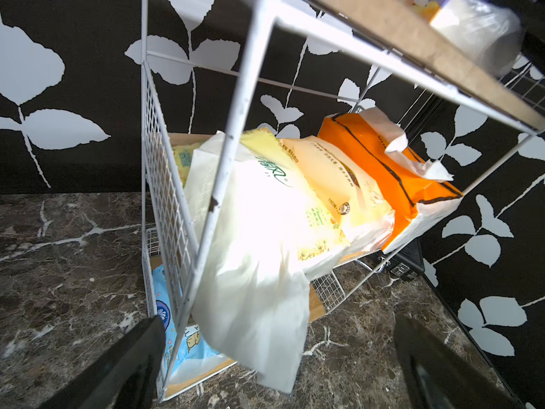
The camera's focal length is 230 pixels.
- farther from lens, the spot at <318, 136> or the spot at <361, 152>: spot at <318, 136>
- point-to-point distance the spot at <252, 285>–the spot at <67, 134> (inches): 18.2
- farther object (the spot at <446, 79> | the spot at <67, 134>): spot at <67, 134>
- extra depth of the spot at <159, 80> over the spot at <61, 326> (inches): 2.6
